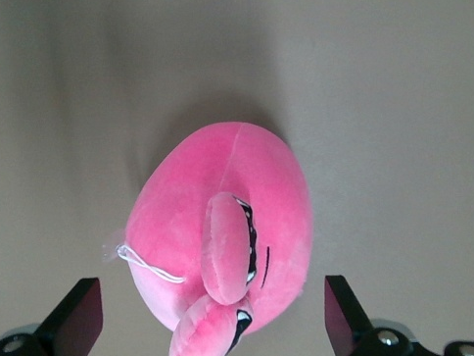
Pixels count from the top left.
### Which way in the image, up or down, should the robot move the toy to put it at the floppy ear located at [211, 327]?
down

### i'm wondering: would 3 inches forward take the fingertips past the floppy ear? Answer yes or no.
yes

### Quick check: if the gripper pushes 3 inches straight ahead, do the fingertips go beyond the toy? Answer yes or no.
yes

